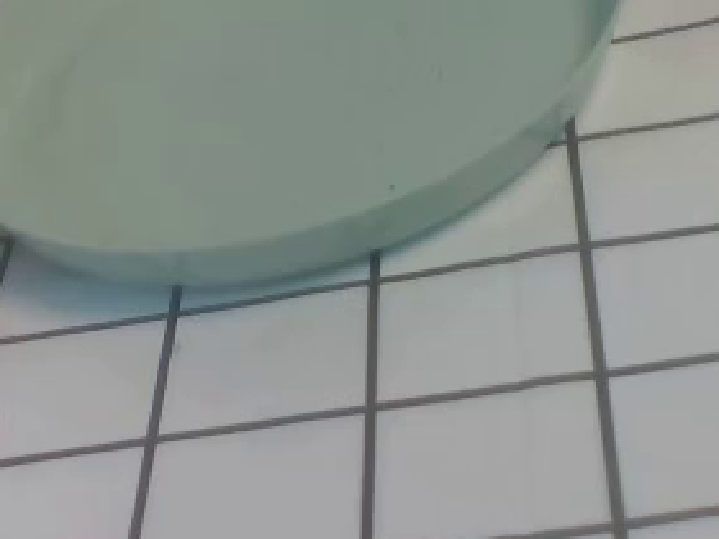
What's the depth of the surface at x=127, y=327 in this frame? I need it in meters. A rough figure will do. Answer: 0.38 m
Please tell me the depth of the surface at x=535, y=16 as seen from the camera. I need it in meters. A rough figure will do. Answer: 0.43 m
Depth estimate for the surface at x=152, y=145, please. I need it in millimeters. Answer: 426 mm
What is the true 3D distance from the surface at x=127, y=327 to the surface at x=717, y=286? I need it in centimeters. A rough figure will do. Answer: 14 cm
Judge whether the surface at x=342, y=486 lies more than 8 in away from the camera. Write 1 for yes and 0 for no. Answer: 1
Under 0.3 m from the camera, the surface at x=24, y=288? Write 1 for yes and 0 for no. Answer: 0
